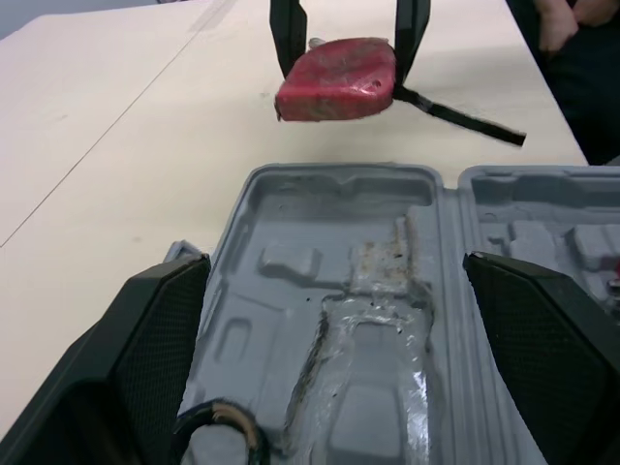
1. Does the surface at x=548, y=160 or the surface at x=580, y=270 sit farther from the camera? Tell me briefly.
The surface at x=548, y=160 is deeper.
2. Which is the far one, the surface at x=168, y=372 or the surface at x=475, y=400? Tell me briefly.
The surface at x=475, y=400 is more distant.
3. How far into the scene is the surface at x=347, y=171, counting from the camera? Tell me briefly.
It's roughly 23.5 centimetres from the lens.
